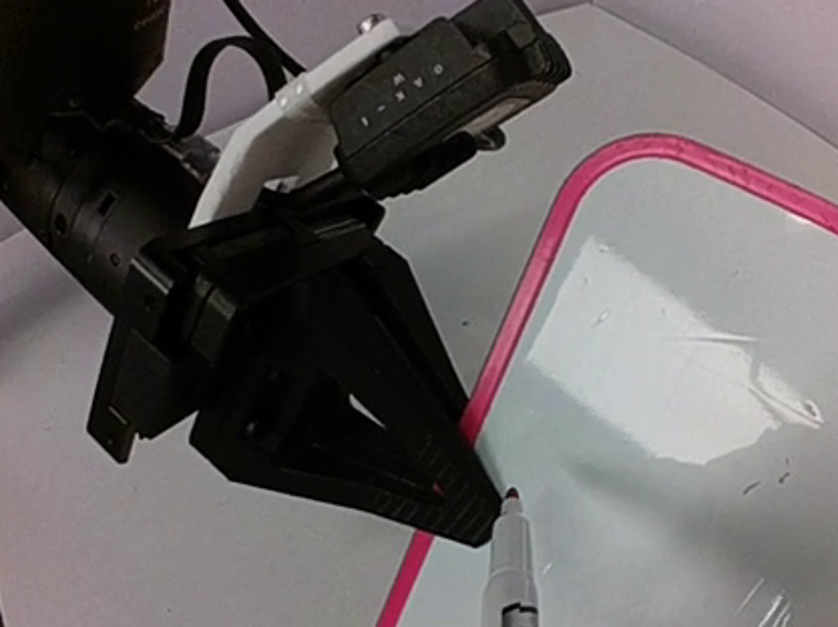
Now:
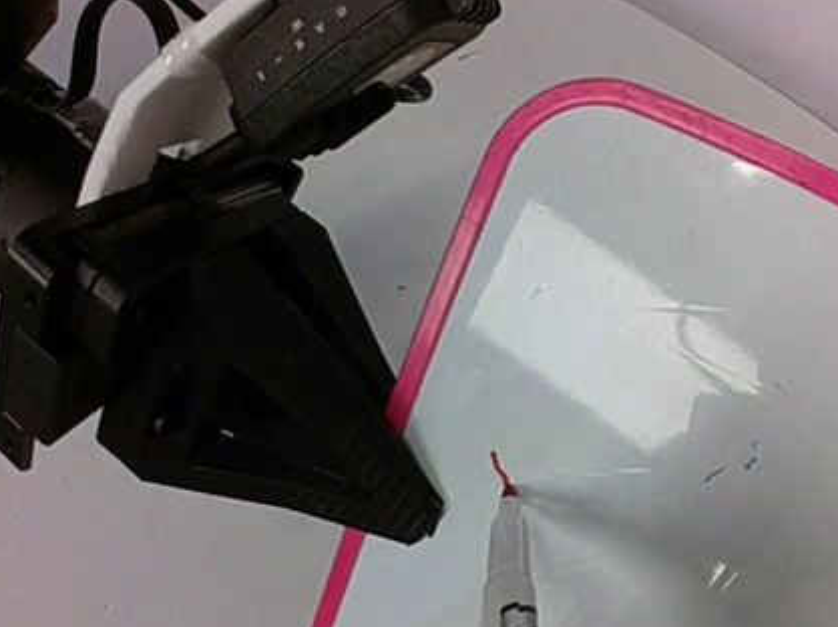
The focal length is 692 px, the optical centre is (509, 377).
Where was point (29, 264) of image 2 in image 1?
[150, 273]
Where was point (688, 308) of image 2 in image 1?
[731, 338]
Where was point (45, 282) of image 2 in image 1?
[165, 290]
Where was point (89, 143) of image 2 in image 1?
[196, 173]
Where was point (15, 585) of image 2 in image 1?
[79, 584]
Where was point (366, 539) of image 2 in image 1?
[434, 541]
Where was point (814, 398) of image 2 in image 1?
out of view
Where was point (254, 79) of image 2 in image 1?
[359, 124]
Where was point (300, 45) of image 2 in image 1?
[401, 96]
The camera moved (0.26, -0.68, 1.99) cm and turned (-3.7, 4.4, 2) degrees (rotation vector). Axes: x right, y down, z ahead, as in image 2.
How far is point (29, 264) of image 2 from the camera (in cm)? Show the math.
Same point in image 1: (150, 273)
Lens distortion: too large to triangulate
Depth ≈ 11.5 cm
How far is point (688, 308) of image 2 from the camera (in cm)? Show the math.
Same point in image 1: (731, 338)
Lens distortion: too large to triangulate
Depth ≈ 14.4 cm
